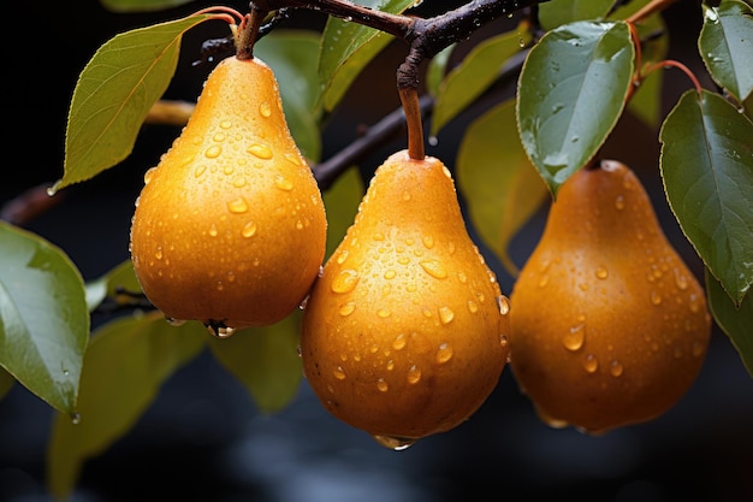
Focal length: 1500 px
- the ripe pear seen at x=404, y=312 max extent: 0.086 m
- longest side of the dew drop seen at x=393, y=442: 0.012 m
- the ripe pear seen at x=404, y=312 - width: 0.059 m
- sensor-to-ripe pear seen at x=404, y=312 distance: 0.427 m
